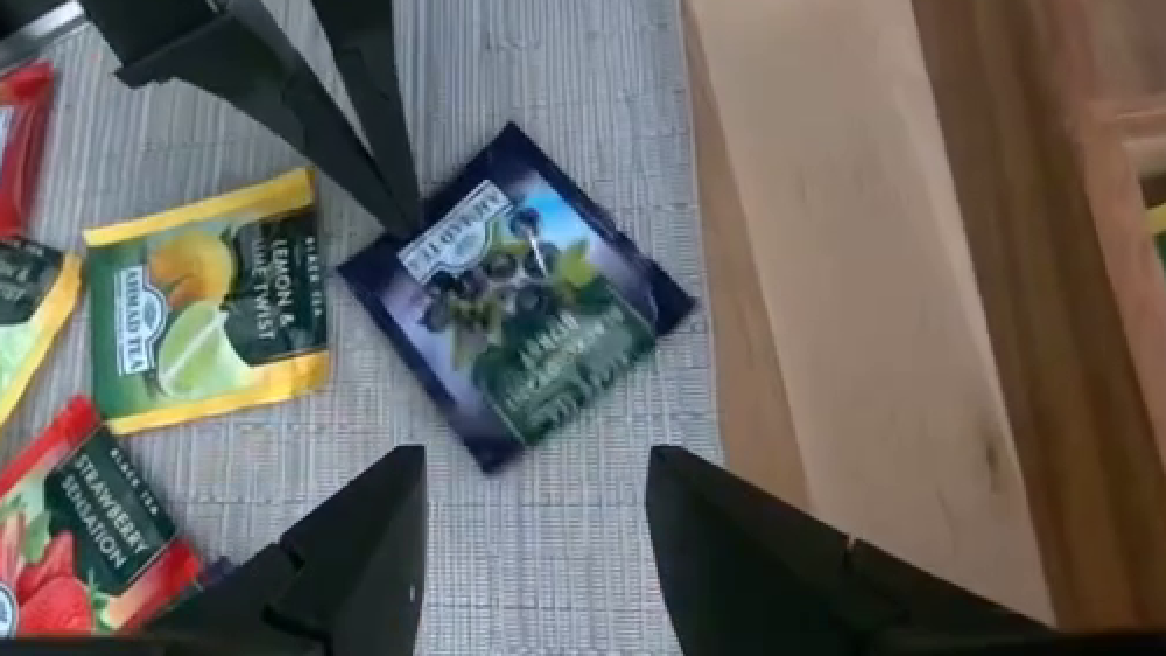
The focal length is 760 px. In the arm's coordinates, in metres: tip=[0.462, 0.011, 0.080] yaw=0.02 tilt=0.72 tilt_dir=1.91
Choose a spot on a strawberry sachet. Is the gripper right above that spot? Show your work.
Strawberry sachet: at (61, 561)
Where the gripper would land: (607, 522)
Offset right in the image ≈ -0.149 m
Offset up in the image ≈ -0.009 m
Image right, in the arm's axes = (cos(yaw), sin(yaw)) = (cos(0.02), sin(0.02)) = (1.000, 0.020)
Image up, in the arm's axes = (-sin(yaw), cos(yaw)) = (-0.020, 1.000)
Move = offset right * image right + offset up * image up = -0.149 * (1.000, 0.020) + (-0.009) * (-0.020, 1.000) = (-0.149, -0.012) m
Goal = tip + move = (0.462, 0.011) + (-0.149, -0.012) = (0.313, -0.001) m
Distance to move = sqrt((-0.149)^2 + (-0.012)^2) = 0.149 m
Lined up (within 0.02 m)? 0.149 >= 0.02, so no
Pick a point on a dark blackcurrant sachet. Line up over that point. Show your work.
Dark blackcurrant sachet: at (523, 304)
Where the gripper would land: (607, 522)
Offset right in the image ≈ -0.019 m
Offset up in the image ≈ 0.056 m
Image right, in the arm's axes = (cos(yaw), sin(yaw)) = (cos(0.02), sin(0.02)) = (1.000, 0.020)
Image up, in the arm's axes = (-sin(yaw), cos(yaw)) = (-0.020, 1.000)
Move = offset right * image right + offset up * image up = -0.019 * (1.000, 0.020) + 0.056 * (-0.020, 1.000) = (-0.020, 0.056) m
Goal = tip + move = (0.462, 0.011) + (-0.020, 0.056) = (0.442, 0.067) m
Distance to move = sqrt((-0.020)^2 + 0.056^2) = 0.059 m
Lined up to begin with (within 0.02 m)? 0.059 >= 0.02, so no
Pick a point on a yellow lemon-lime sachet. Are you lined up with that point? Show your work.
Yellow lemon-lime sachet: at (201, 271)
Where the gripper would land: (607, 522)
Offset right in the image ≈ -0.115 m
Offset up in the image ≈ 0.073 m
Image right, in the arm's axes = (cos(yaw), sin(yaw)) = (cos(0.02), sin(0.02)) = (1.000, 0.020)
Image up, in the arm's axes = (-sin(yaw), cos(yaw)) = (-0.020, 1.000)
Move = offset right * image right + offset up * image up = -0.115 * (1.000, 0.020) + 0.073 * (-0.020, 1.000) = (-0.116, 0.071) m
Goal = tip + move = (0.462, 0.011) + (-0.116, 0.071) = (0.346, 0.082) m
Distance to move = sqrt((-0.116)^2 + 0.071^2) = 0.136 m
Lined up (within 0.02 m)? 0.136 >= 0.02, so no
